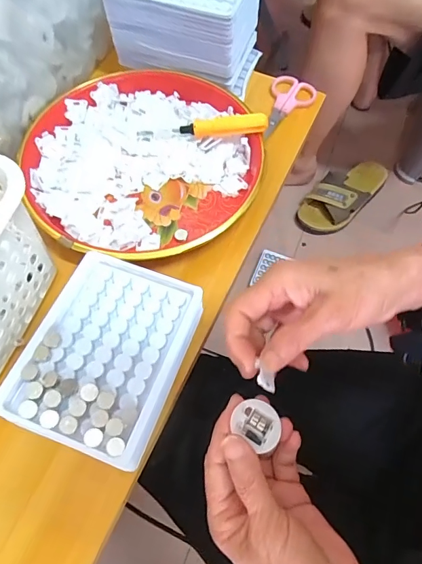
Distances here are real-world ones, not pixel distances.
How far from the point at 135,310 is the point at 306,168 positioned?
2.569 ft

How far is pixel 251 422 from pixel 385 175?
90.4 cm

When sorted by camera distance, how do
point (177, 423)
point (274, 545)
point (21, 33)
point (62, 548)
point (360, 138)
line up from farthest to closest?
point (360, 138), point (177, 423), point (21, 33), point (62, 548), point (274, 545)

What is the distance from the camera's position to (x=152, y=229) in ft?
1.199

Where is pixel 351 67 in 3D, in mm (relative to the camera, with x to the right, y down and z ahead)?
(257, -392, 733)

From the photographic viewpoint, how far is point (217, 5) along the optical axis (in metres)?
0.369

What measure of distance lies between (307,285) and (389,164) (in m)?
1.118

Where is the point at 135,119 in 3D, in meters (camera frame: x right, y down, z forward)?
(-0.075, -0.162, 0.412)

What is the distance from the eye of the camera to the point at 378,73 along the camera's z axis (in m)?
1.003

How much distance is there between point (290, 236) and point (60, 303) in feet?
2.332

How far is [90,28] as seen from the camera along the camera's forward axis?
426 millimetres

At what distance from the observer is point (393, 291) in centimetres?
24.6

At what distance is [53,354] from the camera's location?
0.285 meters

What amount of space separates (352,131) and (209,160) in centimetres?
87.7

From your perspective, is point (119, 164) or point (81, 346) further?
point (119, 164)

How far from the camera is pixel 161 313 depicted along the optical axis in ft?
0.986

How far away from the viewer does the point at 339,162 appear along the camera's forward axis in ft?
3.839

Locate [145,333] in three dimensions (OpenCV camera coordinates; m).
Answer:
(-0.047, 0.037, 0.294)

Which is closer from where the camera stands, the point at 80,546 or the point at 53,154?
the point at 80,546

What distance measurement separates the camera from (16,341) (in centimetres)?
31.1

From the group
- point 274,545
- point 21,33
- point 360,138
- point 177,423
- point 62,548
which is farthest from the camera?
point 360,138

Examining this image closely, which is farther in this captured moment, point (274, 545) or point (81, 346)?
point (81, 346)

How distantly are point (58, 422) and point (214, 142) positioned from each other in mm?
282
